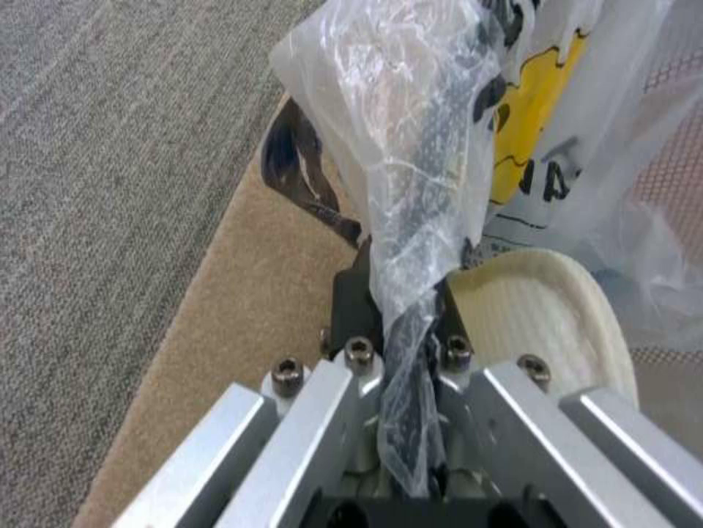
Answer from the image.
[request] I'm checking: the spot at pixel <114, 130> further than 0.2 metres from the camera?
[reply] Yes
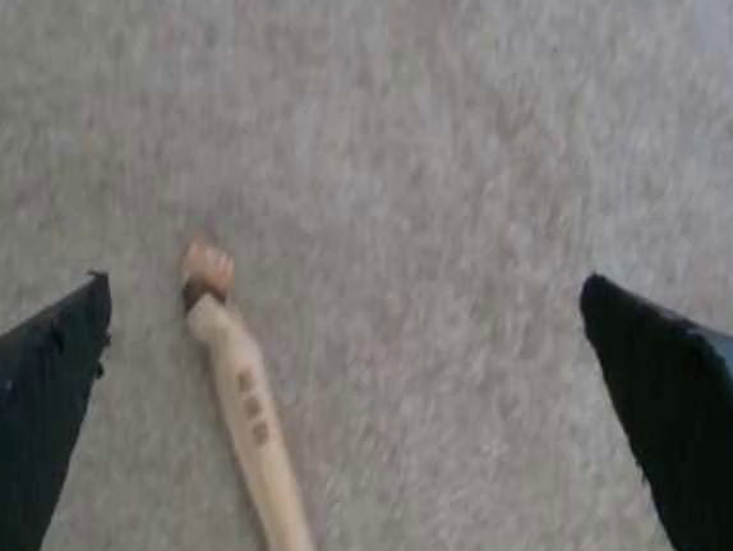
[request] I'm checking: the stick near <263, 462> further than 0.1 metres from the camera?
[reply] Yes
